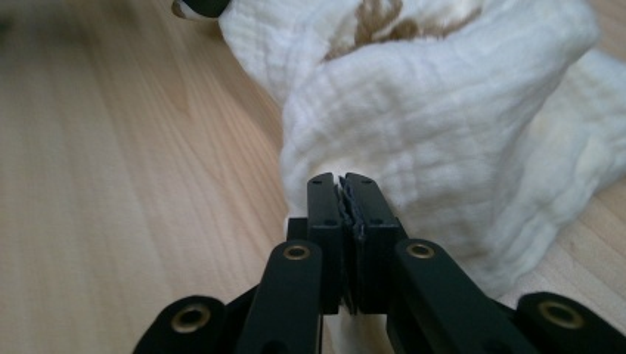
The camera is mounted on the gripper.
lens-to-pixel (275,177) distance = 14.9 cm
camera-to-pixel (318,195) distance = 8.9 cm
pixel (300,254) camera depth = 7.0 cm
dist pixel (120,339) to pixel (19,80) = 18.8 cm
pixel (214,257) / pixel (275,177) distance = 4.4 cm
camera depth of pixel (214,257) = 13.5 cm
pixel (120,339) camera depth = 12.4 cm
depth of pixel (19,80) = 20.5 cm
